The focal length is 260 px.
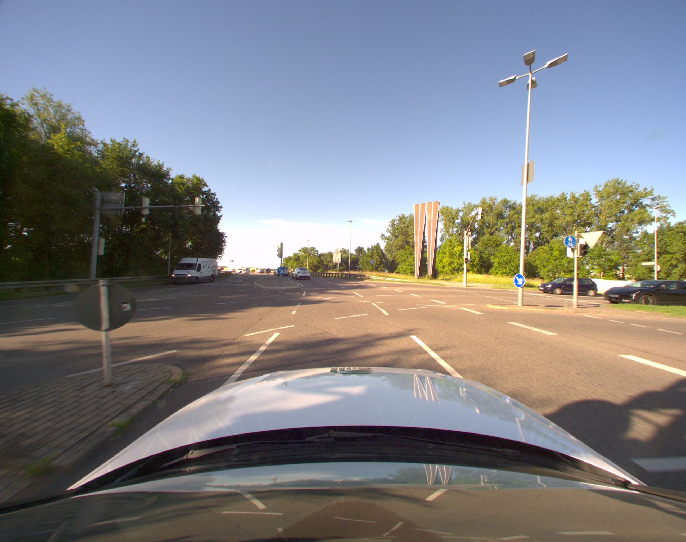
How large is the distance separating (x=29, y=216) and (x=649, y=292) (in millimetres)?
34266

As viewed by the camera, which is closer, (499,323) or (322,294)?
(499,323)

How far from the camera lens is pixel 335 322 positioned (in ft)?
24.7

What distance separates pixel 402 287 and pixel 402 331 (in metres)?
15.8

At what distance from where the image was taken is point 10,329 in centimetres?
618

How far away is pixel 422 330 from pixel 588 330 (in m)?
4.24

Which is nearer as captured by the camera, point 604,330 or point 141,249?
point 604,330

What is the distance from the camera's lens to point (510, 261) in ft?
202

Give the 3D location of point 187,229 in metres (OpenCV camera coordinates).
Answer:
(-16.12, -3.96, 25.78)

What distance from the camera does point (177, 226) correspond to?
24.5 meters

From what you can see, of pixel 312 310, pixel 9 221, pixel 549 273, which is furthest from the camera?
pixel 549 273

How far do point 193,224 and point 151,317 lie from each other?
2792 cm

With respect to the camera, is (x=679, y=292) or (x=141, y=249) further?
(x=141, y=249)

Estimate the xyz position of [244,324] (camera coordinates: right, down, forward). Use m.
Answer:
(-2.92, 1.54, 7.29)

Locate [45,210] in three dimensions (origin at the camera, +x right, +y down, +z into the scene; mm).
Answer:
(-17396, -3328, 14752)

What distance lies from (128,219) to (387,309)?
28.4 meters

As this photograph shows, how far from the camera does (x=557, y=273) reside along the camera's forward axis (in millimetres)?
55144

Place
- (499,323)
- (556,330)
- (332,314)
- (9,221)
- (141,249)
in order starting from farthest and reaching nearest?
(141,249) → (9,221) → (332,314) → (499,323) → (556,330)

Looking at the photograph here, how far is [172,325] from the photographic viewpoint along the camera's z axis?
6.86 m

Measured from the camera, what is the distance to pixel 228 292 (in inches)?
636

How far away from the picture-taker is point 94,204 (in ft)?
60.8

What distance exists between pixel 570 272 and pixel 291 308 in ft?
222

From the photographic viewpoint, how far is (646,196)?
61623 millimetres
